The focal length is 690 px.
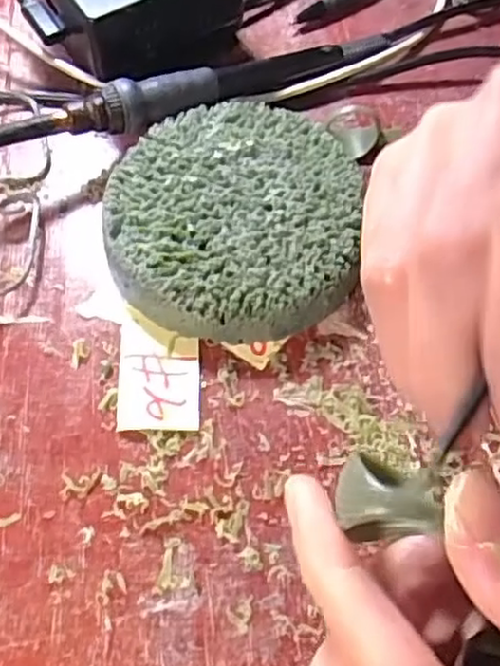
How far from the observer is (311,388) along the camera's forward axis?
255 mm

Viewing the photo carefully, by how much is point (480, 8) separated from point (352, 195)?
0.153m

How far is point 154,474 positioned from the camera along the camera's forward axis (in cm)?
24.0

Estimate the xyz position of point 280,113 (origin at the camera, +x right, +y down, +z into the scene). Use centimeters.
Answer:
(1.3, -9.3, 28.5)

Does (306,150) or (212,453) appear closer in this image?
(212,453)

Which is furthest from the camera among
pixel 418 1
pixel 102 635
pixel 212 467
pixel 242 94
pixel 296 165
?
pixel 418 1

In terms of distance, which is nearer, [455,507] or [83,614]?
[455,507]

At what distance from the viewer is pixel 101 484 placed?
0.237 metres

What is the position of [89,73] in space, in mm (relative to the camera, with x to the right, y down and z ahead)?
(-74, -120, 304)

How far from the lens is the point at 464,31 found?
0.342 metres

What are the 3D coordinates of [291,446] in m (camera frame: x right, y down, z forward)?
(0.014, 0.039, 0.245)

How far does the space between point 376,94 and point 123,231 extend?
14.5 cm

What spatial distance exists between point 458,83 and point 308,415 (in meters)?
0.184

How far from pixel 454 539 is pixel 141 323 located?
0.158m

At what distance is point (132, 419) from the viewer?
9.61 inches

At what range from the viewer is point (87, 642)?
8.53 inches

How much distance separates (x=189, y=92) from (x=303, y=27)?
8.8cm

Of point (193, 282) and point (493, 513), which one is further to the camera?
point (193, 282)

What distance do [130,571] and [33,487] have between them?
1.75 inches

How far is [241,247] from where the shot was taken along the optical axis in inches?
9.99

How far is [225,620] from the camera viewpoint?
221mm

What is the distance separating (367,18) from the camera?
0.345 metres

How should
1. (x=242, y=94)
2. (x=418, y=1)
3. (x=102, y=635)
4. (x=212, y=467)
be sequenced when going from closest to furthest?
1. (x=102, y=635)
2. (x=212, y=467)
3. (x=242, y=94)
4. (x=418, y=1)
